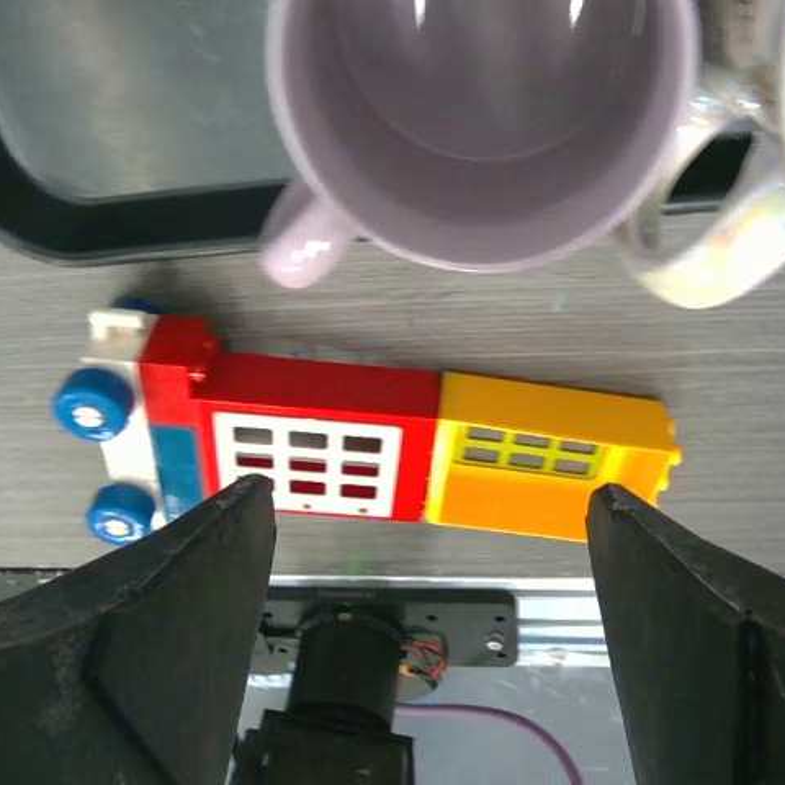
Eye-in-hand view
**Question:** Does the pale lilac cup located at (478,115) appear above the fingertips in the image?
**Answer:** Yes.

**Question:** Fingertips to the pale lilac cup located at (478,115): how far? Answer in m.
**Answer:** 0.143 m.

